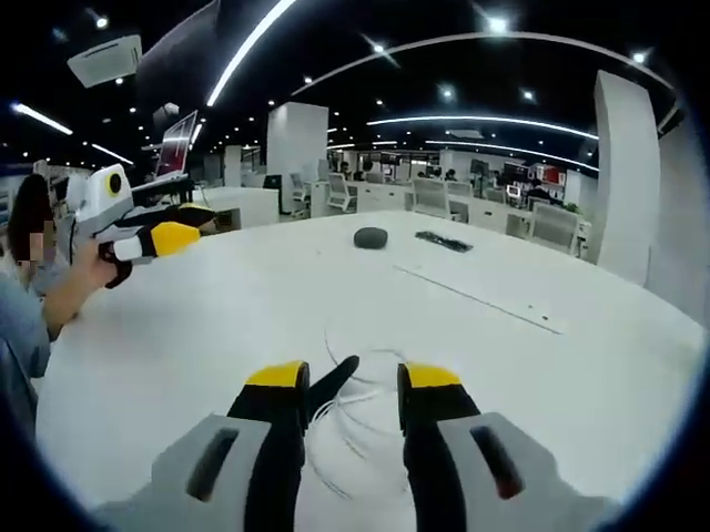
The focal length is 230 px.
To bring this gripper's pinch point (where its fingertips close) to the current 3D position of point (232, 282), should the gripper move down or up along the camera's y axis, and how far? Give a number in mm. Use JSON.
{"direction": "up", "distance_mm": 28}

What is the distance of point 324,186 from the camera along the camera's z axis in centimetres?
351.1

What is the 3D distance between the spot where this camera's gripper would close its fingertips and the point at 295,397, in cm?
6.2

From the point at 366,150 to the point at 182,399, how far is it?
5.708 meters

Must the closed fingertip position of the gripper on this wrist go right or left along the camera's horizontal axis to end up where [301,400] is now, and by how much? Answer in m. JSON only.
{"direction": "left", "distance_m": 0.031}

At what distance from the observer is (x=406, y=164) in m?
4.838

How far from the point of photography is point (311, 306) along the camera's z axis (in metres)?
0.275

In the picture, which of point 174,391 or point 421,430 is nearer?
point 421,430

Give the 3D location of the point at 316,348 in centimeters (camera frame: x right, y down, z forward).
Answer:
(-3.4, 7.9, 20.6)

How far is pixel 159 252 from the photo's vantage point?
0.172 metres

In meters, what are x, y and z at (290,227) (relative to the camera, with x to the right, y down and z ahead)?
(-0.181, -0.104, 0.651)

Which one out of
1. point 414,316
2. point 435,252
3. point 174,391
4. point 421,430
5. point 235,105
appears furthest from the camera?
point 235,105

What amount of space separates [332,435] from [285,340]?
11.0cm

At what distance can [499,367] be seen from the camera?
176 mm

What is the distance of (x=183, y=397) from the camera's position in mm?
126

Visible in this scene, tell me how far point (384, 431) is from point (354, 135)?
576.7 centimetres

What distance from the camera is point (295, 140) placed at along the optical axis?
414.4 cm

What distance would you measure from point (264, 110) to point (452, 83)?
396.6cm

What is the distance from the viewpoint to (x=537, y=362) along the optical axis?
17.1 centimetres

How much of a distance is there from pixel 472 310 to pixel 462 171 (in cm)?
556.0

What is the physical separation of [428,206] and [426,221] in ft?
5.194

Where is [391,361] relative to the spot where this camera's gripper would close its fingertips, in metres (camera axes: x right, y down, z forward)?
(0.022, 0.031, 0.066)

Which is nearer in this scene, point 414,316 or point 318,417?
point 318,417

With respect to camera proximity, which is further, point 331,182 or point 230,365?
point 331,182

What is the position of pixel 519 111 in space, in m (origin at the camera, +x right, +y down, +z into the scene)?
(3.145, -2.892, 2.872)

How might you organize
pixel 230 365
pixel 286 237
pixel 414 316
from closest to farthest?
pixel 230 365, pixel 414 316, pixel 286 237

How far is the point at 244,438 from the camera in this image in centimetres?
4.8
